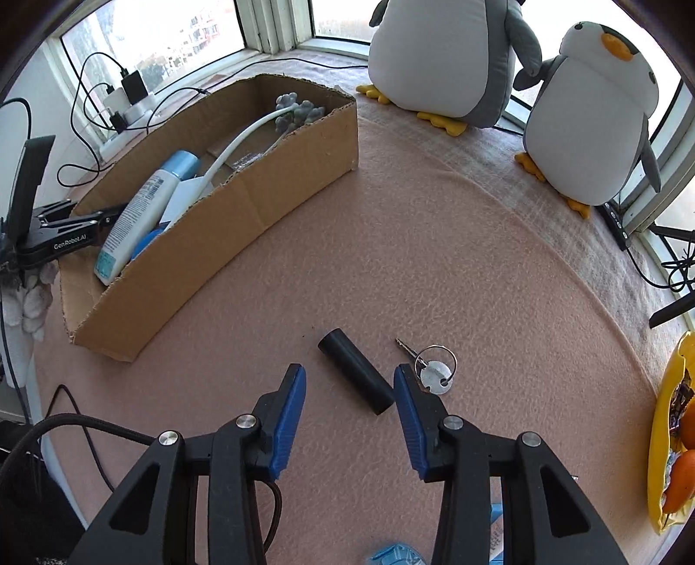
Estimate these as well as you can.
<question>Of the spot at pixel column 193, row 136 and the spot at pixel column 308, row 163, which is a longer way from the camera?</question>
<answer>the spot at pixel column 193, row 136</answer>
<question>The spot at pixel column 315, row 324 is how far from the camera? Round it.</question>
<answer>~16 cm</answer>
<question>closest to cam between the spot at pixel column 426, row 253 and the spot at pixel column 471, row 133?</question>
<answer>the spot at pixel column 426, row 253</answer>
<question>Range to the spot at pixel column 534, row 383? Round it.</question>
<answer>~14 cm</answer>
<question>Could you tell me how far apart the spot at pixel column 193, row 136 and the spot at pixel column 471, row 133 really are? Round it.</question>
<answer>~31 cm</answer>
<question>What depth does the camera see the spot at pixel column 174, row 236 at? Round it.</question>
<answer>~12 cm</answer>
